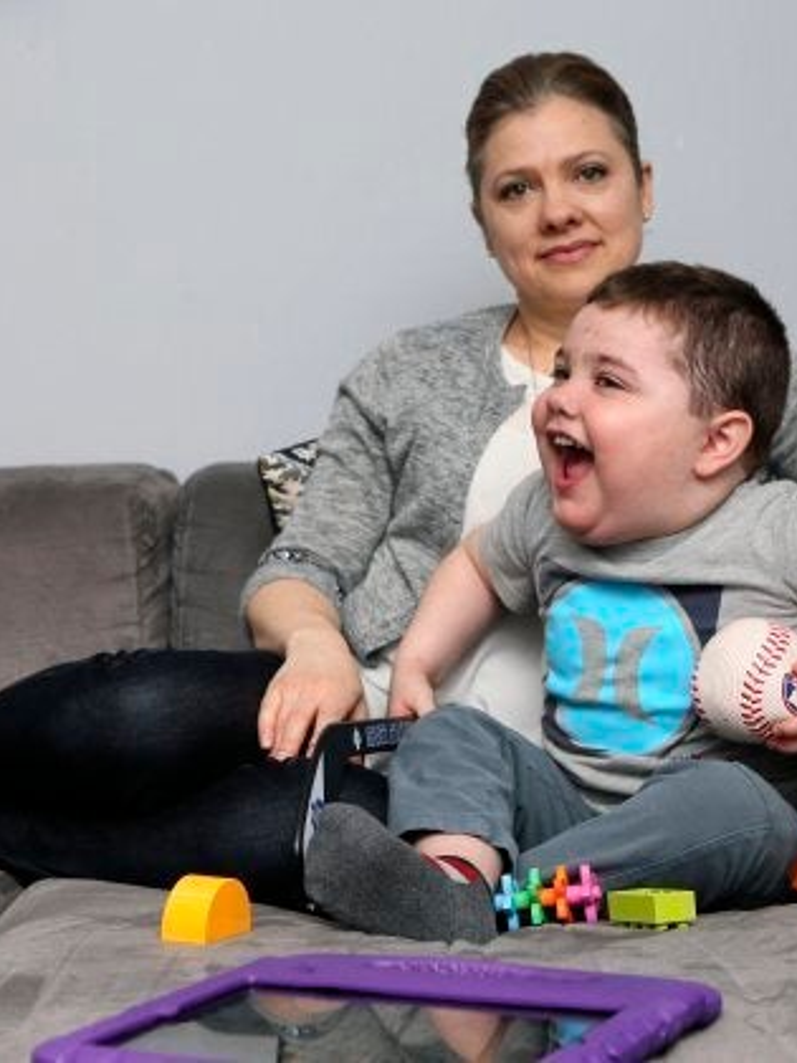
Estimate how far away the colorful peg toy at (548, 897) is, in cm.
134.6
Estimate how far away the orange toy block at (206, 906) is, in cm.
128.7
